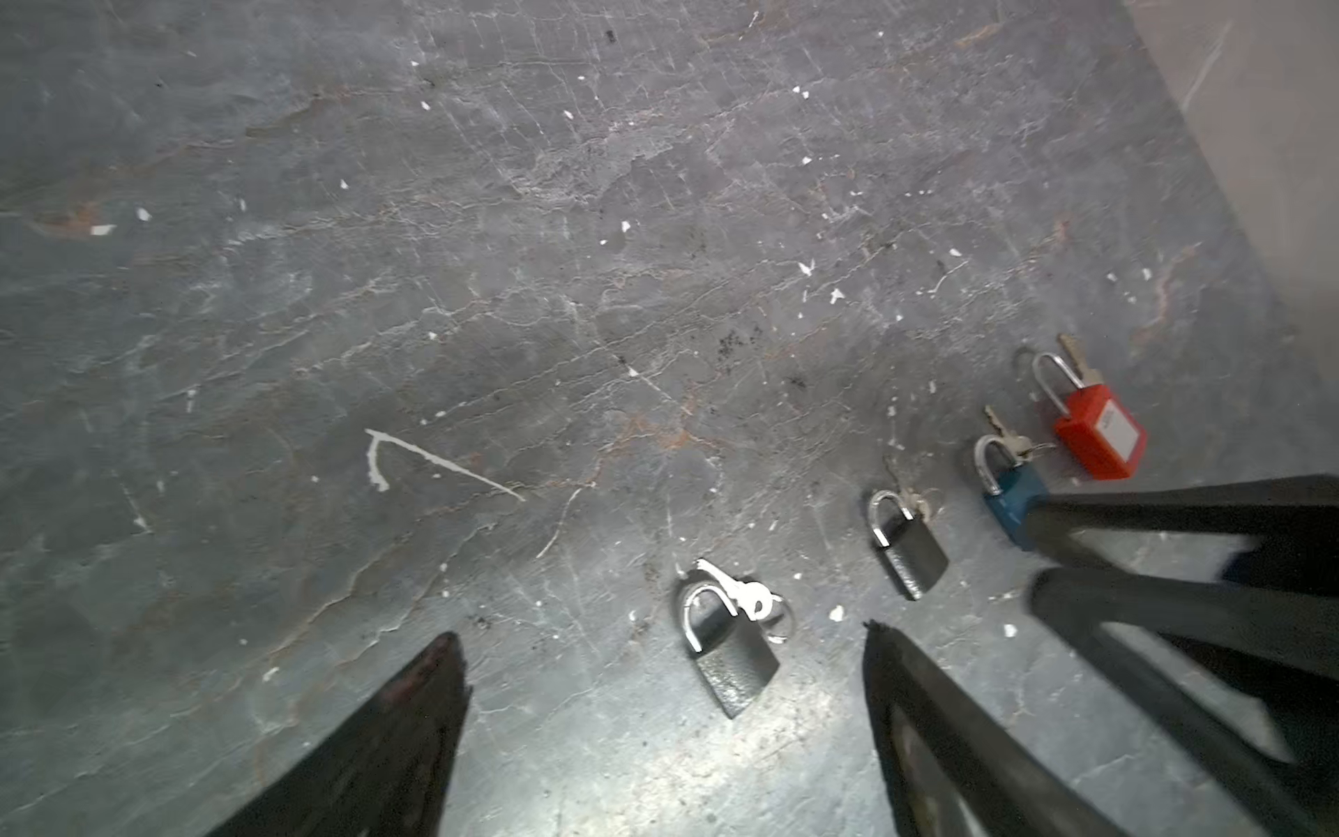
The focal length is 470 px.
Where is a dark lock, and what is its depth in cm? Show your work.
Location: (736, 660)
Opposite edges: (694, 661), (760, 625)
Apparent span = sqrt((760 - 694)^2 + (661 - 625)^2) = 75 px
Actual span ≈ 3.3 cm
Distance from the camera = focal length * actual span / apparent span = 470 * 3.3 / 75 = 20.7 cm
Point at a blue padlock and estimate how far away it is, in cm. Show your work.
Location: (1011, 492)
Opposite edges: (988, 507), (1036, 473)
Apparent span = sqrt((1036 - 988)^2 + (507 - 473)^2) = 59 px
Actual span ≈ 3.7 cm
Distance from the camera = focal length * actual span / apparent span = 470 * 3.7 / 59 = 29.5 cm
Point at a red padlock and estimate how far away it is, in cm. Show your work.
Location: (1099, 431)
Opposite edges: (1058, 436), (1110, 393)
Apparent span = sqrt((1110 - 1058)^2 + (436 - 393)^2) = 67 px
Actual span ≈ 4.2 cm
Distance from the camera = focal length * actual span / apparent span = 470 * 4.2 / 67 = 29.5 cm
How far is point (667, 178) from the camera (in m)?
0.272
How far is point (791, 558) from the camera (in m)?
0.237
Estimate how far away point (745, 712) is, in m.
0.213
